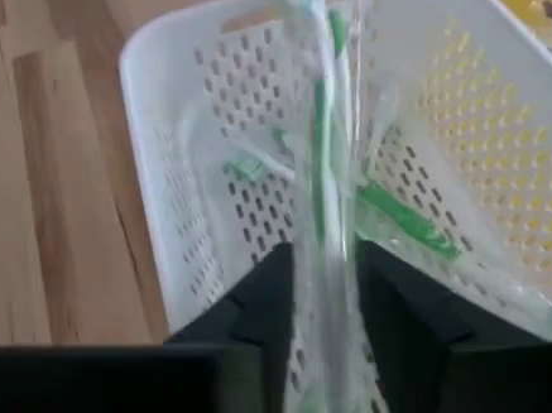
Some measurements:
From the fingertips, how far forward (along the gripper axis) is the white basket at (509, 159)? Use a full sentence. The white basket at (509, 159) lies ahead of the gripper tips, along the gripper axis, by 0.074m.
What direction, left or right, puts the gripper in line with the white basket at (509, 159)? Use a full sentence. To bring the tool in line with the white basket at (509, 159), nudge it right.
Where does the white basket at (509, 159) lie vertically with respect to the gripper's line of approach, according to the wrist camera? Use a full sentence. According to the wrist camera, the white basket at (509, 159) sits relative to the claw's center line at 0.004m up.
